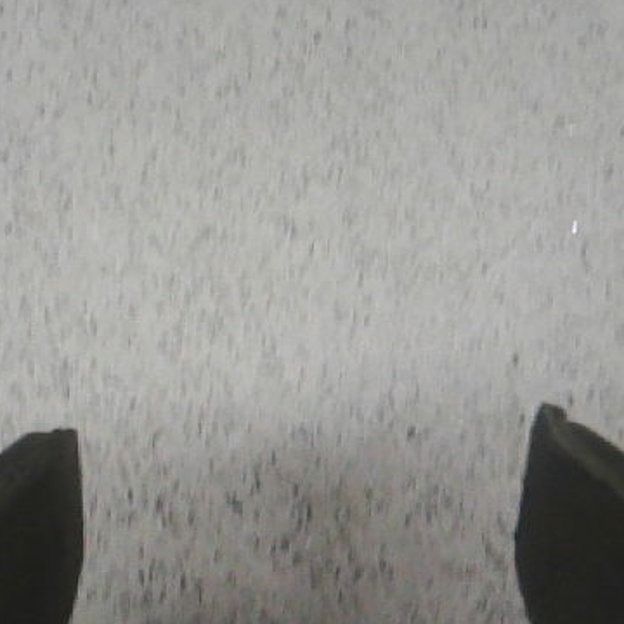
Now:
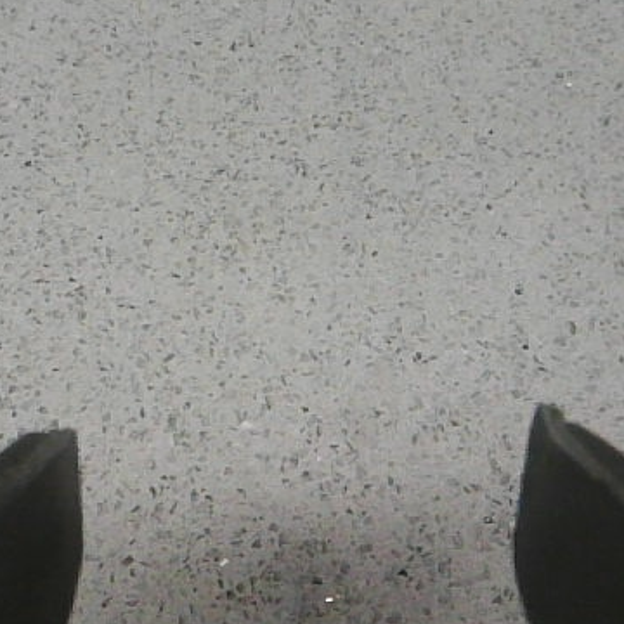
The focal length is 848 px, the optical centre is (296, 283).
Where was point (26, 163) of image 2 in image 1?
[7, 228]
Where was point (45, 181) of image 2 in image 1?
[27, 246]
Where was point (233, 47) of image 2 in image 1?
[219, 94]
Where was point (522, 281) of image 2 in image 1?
[519, 352]
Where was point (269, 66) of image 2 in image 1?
[257, 115]
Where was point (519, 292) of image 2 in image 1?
[516, 364]
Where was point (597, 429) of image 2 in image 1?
hidden
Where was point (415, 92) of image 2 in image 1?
[409, 142]
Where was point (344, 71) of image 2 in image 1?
[335, 119]
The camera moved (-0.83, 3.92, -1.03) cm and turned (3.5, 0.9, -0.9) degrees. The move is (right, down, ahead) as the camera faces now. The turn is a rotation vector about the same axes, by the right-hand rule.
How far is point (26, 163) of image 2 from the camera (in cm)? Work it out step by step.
Match in image 1: (7, 228)
Lens distortion: small
With the camera's turn undone = (7, 228) rotated by (-3.5, -0.9, 0.9) degrees = (-7, 275)
Disparity in y = 275 - 163 = 112 px
Pixels from centre = 275 - 283 = -8 px
Depth = (focal length * move down - pixels from centre * move ahead) / disparity = (848 * 3.92 - (-8) * (-1.03)) / 112 = (3324.16 - 8.24) / 112 = 3315.92 / 112 = 29.6 cm
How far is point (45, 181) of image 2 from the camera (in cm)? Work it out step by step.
Match in image 1: (27, 246)
Lens distortion: small
With the camera's turn undone = (27, 246) rotated by (-3.5, -0.9, 0.9) degrees = (13, 293)
Disparity in y = 293 - 181 = 112 px
Pixels from centre = 293 - 283 = 10 px
Depth = (focal length * move down - pixels from centre * move ahead) / disparity = (848 * 3.92 - 10 * (-1.03)) / 112 = (3324.16 - (-10.3)) / 112 = 3334.46 / 112 = 29.8 cm
